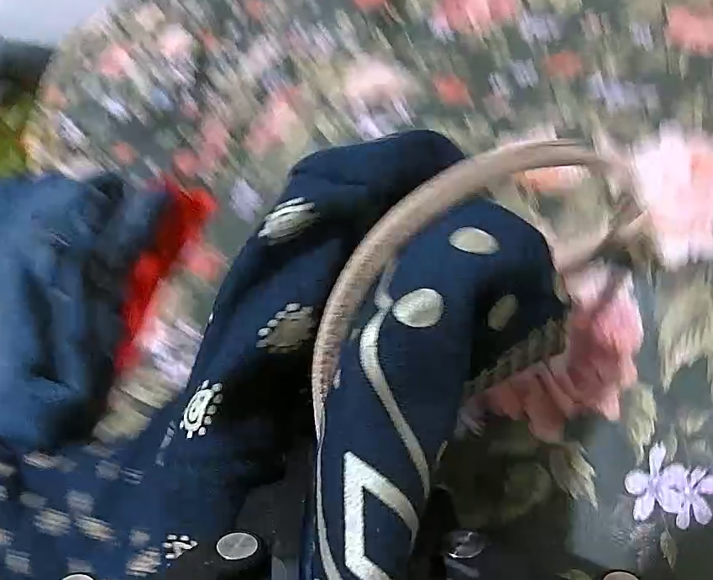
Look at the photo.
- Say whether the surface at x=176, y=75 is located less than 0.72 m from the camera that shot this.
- Yes
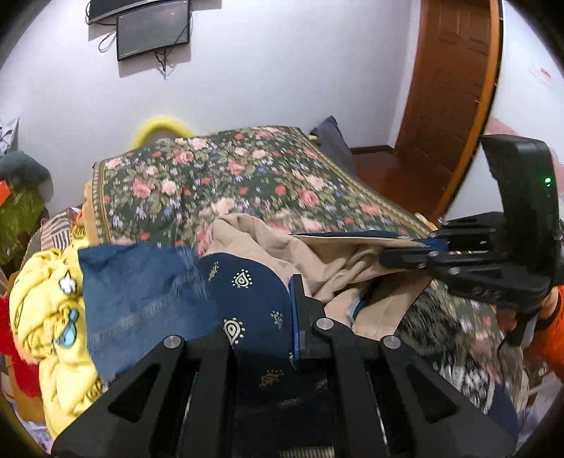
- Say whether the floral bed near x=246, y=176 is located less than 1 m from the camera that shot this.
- Yes
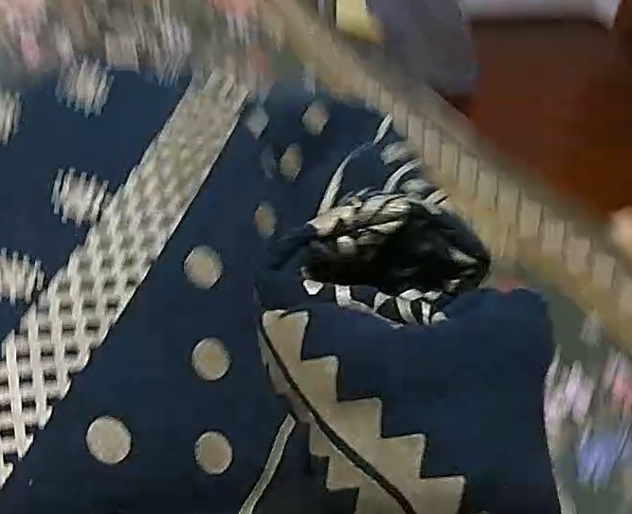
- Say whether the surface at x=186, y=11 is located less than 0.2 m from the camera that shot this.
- No
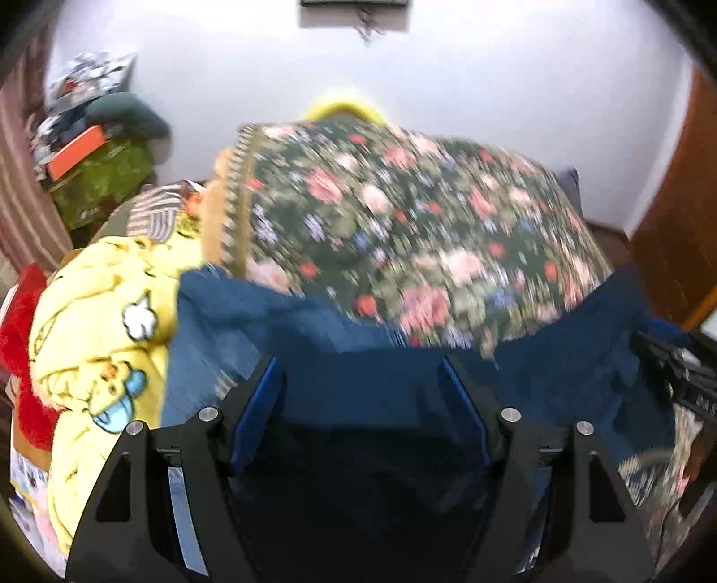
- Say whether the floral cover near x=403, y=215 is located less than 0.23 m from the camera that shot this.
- No
